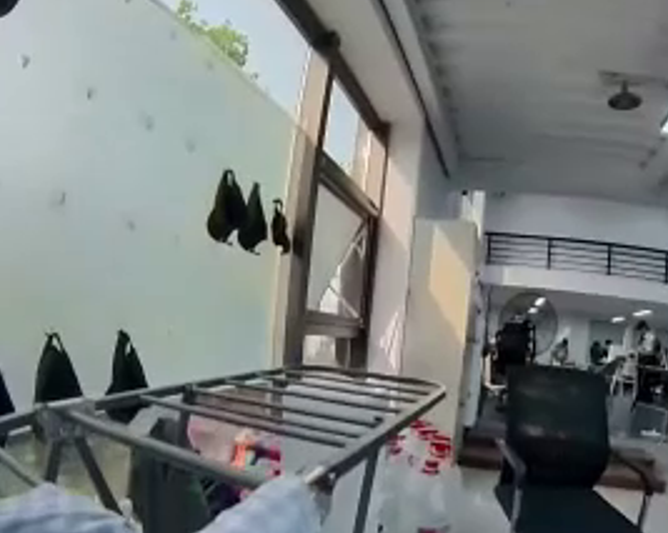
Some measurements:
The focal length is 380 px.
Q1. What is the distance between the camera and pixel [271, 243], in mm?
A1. ~1716 millimetres.

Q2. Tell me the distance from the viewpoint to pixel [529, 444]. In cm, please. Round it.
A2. ~126 centimetres.

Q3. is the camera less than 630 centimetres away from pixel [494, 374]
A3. Yes.

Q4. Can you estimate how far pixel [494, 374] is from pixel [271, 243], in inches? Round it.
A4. ~163 inches.

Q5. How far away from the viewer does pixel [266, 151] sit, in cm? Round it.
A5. ~168 centimetres.

